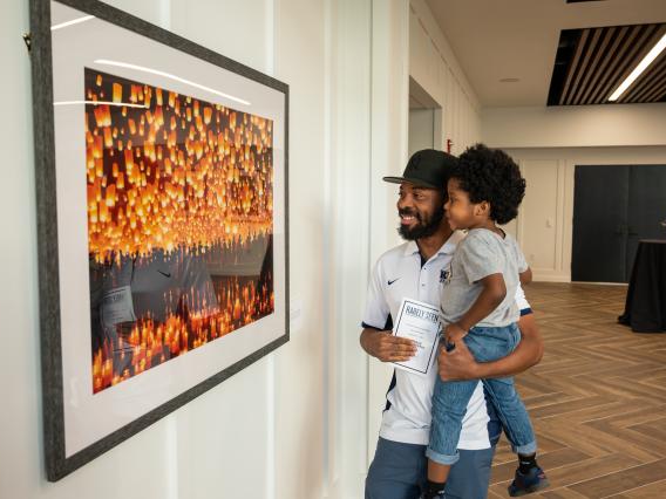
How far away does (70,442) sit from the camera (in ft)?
3.45

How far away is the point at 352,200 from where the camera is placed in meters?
2.93

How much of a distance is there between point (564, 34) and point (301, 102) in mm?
5882

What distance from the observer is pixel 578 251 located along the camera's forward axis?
42.1ft

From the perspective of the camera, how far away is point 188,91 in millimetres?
1409

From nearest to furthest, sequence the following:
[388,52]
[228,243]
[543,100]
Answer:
[228,243] → [388,52] → [543,100]

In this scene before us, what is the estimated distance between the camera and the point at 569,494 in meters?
3.44

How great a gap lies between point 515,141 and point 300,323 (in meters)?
10.9

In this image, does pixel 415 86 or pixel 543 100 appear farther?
pixel 543 100

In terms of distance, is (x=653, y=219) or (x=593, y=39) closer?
(x=593, y=39)

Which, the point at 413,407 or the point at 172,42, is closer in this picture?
the point at 172,42

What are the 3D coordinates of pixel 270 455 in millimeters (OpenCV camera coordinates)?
(-217, 712, 2079)

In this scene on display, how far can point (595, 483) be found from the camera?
11.8ft

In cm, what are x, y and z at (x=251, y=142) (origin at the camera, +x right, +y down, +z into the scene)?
(-24, -31, 176)

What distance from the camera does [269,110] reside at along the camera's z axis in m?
1.87

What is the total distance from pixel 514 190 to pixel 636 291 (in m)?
7.07

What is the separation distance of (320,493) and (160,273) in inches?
69.0

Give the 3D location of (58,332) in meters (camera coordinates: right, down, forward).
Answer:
(-0.47, 0.14, 1.01)

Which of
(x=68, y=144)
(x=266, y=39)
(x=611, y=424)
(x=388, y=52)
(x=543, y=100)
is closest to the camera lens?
(x=68, y=144)

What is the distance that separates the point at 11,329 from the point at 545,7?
19.9ft

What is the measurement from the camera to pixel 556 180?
12849 millimetres

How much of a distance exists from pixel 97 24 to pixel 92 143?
220 millimetres

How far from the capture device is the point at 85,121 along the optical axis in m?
1.07
